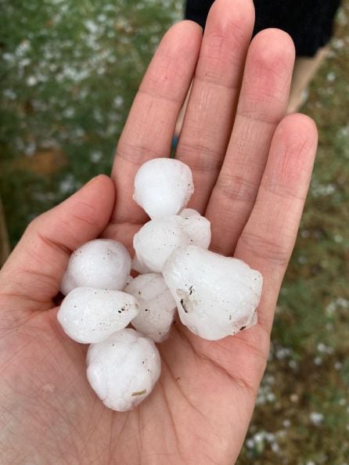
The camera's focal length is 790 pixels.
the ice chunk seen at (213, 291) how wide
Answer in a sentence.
A gripper closing on the ice chunk seen at (213, 291) needs an opening of about 1.1 inches.
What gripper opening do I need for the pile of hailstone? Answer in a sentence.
To grasp the pile of hailstone, the gripper must open about 2.3 inches.
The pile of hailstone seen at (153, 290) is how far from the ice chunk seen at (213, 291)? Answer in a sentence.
The distance separating the ice chunk seen at (213, 291) and the pile of hailstone seen at (153, 290) is roughly 1.0 inches.
